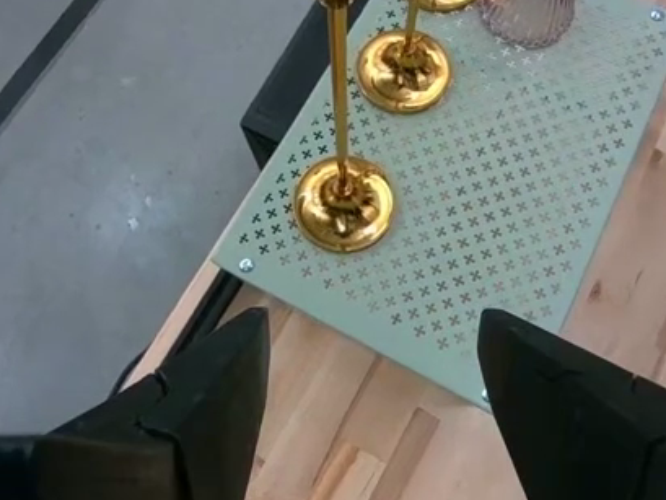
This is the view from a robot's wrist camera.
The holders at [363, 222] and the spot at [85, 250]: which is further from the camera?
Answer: Farther: the spot at [85, 250]
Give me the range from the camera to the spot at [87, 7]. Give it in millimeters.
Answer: Its depth is about 1565 millimeters.
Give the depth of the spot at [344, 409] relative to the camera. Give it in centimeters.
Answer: I'd say 45.1 centimeters.
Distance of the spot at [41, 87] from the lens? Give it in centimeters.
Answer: Around 150.1 centimeters.
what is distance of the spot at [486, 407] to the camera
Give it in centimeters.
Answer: I'd say 31.8 centimeters.
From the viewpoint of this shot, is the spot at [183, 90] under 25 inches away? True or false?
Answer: false
